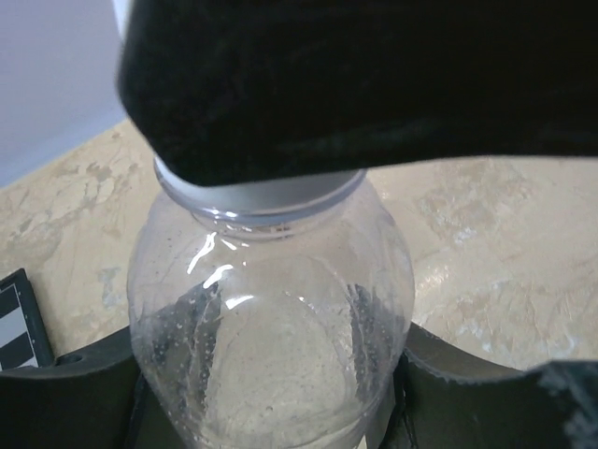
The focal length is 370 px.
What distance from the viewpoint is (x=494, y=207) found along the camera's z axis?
0.44m

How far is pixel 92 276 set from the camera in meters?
0.46

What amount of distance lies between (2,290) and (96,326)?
133 mm

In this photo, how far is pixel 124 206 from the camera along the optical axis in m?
0.51

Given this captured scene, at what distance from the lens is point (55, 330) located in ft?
1.42

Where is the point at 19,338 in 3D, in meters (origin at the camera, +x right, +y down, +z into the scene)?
(-0.326, 0.126, 0.410)

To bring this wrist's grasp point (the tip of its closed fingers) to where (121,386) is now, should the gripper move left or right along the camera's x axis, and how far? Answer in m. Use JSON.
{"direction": "left", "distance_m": 0.025}

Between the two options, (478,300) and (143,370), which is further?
(478,300)

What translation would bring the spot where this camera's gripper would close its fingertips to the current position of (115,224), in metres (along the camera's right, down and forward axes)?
(-0.251, -0.029, 0.346)

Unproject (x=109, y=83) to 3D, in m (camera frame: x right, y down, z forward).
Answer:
(-0.310, -0.228, 0.572)

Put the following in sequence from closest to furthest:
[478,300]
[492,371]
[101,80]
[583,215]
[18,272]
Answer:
[492,371]
[478,300]
[583,215]
[18,272]
[101,80]

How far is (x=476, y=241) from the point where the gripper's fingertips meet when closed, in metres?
0.34

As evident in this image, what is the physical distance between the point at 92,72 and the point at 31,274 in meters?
0.31

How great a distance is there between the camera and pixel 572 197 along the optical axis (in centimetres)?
43.0

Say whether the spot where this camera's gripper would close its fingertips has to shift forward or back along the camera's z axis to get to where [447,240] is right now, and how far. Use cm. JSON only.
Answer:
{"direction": "forward", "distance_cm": 27.5}

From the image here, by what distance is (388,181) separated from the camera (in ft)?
1.55

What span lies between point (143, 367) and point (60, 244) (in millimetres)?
511

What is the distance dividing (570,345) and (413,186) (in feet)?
0.77

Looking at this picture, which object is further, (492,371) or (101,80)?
(101,80)

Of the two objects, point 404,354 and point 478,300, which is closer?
point 404,354

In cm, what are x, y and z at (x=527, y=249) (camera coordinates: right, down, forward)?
(25.1, 2.5, 40.7)

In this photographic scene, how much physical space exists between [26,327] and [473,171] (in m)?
0.57

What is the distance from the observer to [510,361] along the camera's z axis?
0.36m

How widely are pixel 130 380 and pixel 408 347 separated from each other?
2.30 inches

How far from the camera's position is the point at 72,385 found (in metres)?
0.05

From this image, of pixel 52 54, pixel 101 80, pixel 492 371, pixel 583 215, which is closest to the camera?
pixel 492 371

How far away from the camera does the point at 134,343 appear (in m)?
0.08
